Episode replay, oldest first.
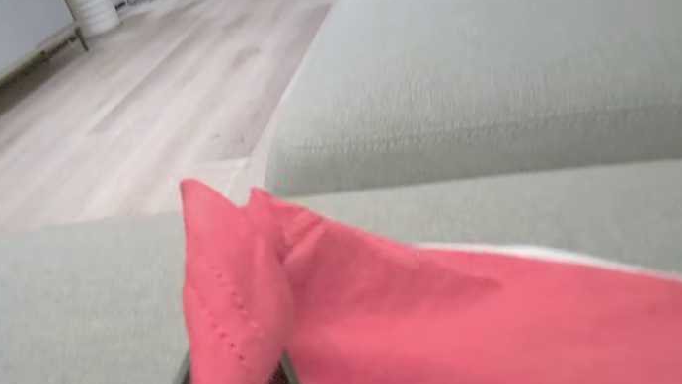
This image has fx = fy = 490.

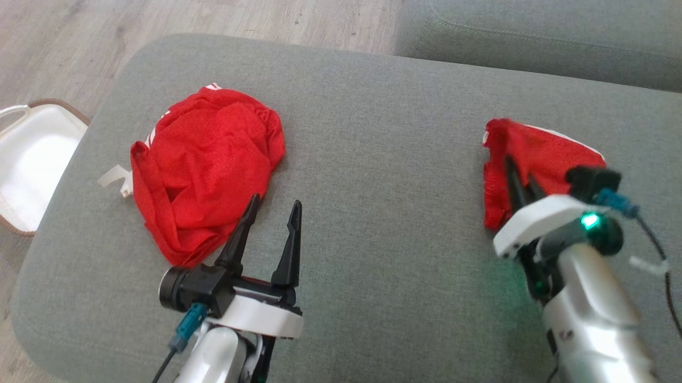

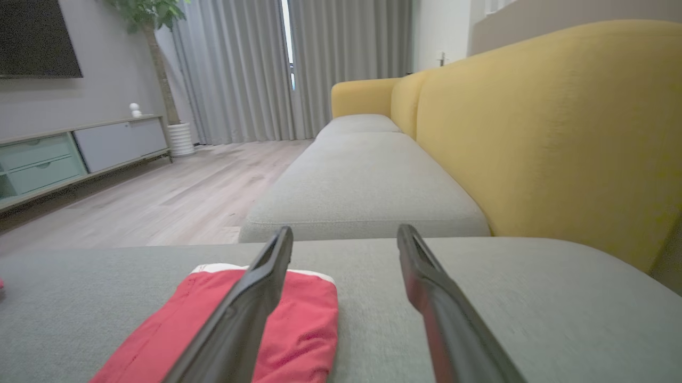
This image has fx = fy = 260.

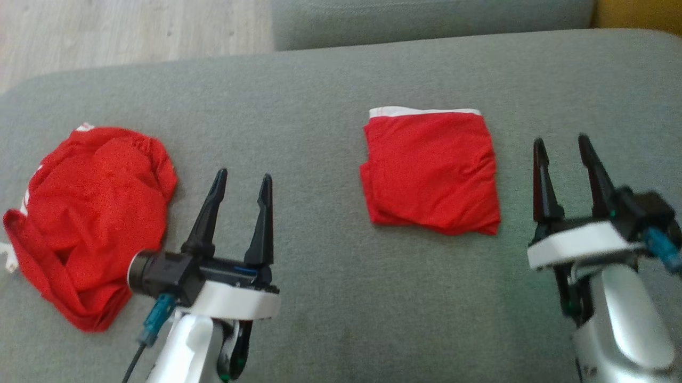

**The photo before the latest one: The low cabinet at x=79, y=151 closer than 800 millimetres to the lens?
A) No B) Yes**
A

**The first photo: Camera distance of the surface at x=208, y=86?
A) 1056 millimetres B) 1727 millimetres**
B

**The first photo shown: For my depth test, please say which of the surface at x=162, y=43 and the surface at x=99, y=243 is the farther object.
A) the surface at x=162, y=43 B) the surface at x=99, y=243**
A

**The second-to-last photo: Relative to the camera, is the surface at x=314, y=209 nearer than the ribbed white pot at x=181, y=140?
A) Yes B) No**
A

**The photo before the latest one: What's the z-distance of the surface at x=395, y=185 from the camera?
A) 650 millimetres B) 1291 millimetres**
A

